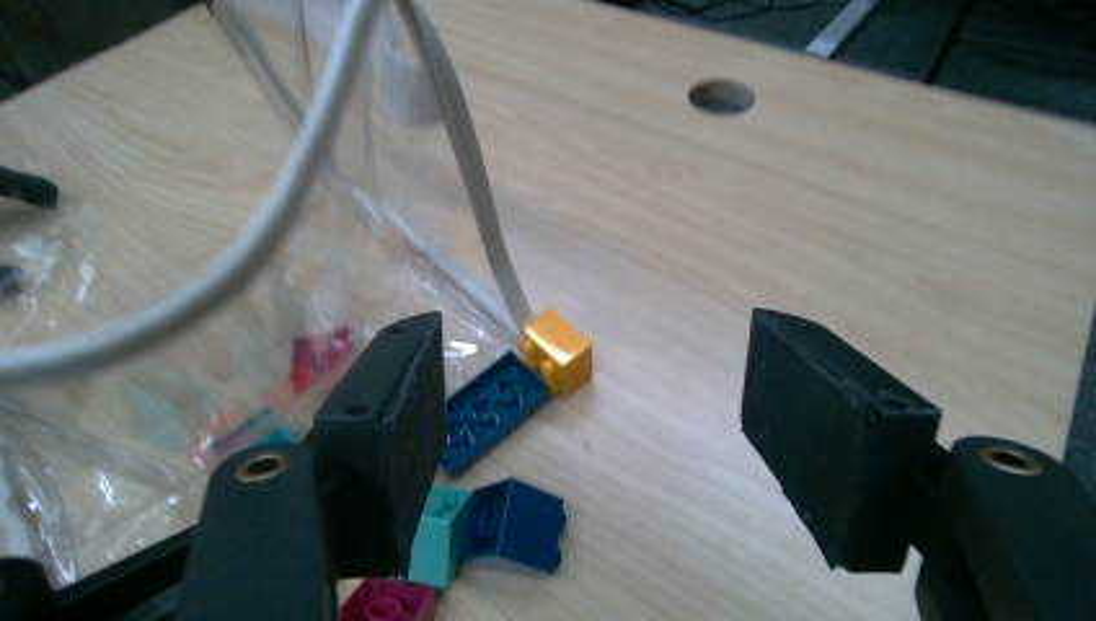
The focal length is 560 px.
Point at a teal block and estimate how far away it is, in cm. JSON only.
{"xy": [435, 549], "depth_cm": 22.6}
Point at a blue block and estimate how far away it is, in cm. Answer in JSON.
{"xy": [507, 394], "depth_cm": 28.0}
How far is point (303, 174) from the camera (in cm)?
11.4
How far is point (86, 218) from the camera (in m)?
0.404
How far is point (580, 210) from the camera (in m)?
0.366
